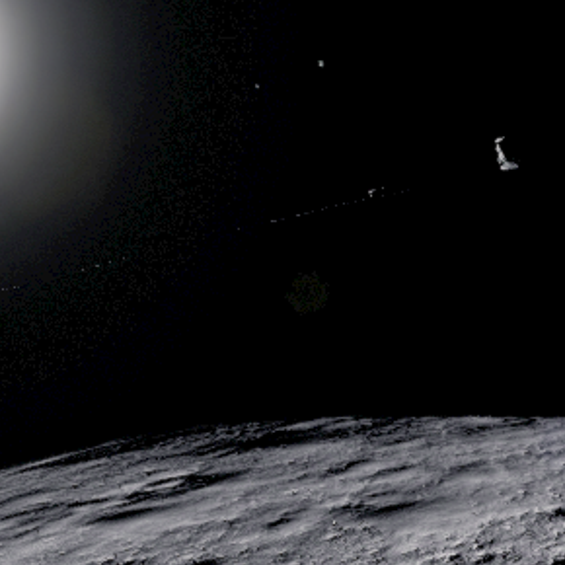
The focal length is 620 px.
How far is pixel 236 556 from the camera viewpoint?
6.82 metres

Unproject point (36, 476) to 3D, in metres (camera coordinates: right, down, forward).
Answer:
(-5.30, 4.56, 14.98)

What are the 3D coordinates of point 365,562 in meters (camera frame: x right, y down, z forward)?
(0.81, 2.82, 5.82)

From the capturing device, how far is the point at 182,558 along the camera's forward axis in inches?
280

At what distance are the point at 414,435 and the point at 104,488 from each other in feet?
18.7

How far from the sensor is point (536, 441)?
9.58 meters

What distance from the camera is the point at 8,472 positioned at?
55.3ft

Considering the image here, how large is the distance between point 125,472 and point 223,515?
4984mm

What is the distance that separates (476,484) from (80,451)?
12604 mm

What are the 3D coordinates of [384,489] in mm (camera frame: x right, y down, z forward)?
(1426, 2967, 8268)

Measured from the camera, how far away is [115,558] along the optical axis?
24.7 feet

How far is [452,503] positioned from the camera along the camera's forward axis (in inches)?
282

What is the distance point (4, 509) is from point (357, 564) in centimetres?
804

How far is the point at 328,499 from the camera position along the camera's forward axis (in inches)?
327

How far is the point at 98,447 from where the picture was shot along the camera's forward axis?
57.3ft

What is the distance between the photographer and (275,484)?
968 cm

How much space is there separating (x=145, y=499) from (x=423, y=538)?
543 centimetres
